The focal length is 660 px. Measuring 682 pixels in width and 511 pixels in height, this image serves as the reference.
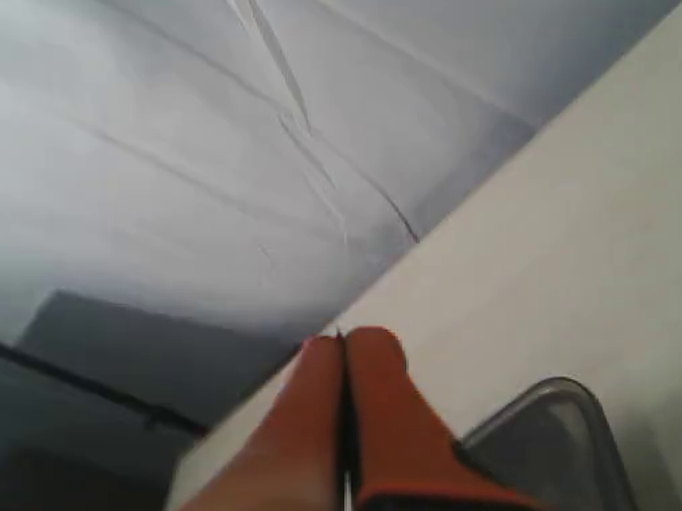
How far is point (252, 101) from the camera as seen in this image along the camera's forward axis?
746 mm

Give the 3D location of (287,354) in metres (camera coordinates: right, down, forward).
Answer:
(-0.087, 0.160, 1.093)

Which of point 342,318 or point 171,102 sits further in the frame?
point 342,318

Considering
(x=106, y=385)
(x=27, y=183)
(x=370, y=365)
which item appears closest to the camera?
(x=370, y=365)

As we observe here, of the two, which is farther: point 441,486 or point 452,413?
point 452,413

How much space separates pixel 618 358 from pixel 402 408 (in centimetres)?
43.3

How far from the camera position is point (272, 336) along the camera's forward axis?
1.065m

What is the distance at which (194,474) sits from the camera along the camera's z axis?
1176 millimetres

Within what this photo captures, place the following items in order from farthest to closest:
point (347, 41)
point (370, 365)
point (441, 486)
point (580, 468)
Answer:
point (347, 41) > point (580, 468) > point (370, 365) > point (441, 486)

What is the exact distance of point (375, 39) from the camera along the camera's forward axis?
683mm

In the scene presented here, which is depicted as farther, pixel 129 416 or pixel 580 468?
pixel 129 416

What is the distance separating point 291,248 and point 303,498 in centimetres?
84.7

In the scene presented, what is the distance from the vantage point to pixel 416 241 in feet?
2.907

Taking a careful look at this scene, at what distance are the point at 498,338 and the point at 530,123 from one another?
0.278 metres

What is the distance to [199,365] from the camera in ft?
3.719

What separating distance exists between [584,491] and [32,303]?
89.3 cm

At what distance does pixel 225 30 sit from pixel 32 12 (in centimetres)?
20.1

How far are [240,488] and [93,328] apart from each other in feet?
3.535

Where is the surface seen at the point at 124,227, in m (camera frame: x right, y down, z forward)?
(-0.294, -0.038, 0.903)

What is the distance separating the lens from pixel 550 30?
667 millimetres

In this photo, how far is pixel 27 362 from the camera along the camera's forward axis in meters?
1.179

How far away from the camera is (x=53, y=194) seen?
2.840 feet

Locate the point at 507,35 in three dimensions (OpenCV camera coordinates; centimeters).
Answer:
(17.3, -22.8, 67.4)
